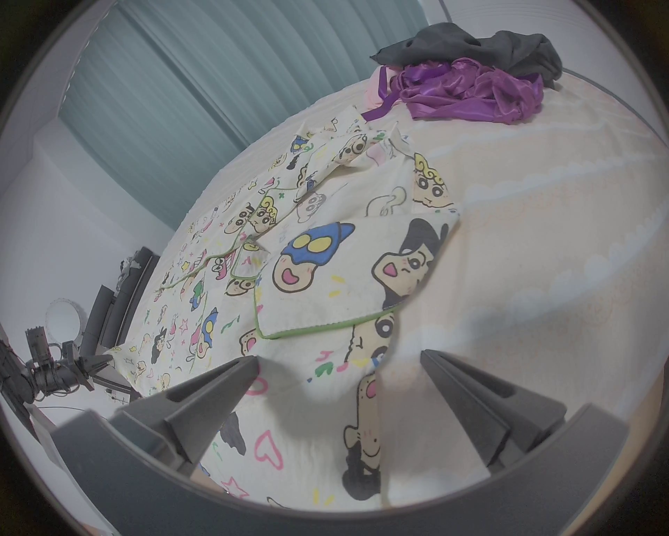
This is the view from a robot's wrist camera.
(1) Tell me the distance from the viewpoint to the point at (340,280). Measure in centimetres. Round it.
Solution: 9 cm
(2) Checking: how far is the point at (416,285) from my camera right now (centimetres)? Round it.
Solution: 9 cm
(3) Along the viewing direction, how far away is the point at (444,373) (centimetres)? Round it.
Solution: 6 cm
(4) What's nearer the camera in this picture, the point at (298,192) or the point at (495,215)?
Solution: the point at (495,215)
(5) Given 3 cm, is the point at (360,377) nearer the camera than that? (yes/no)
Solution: no
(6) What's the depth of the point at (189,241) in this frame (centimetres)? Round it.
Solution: 42 cm
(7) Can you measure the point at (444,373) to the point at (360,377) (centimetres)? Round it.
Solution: 4 cm
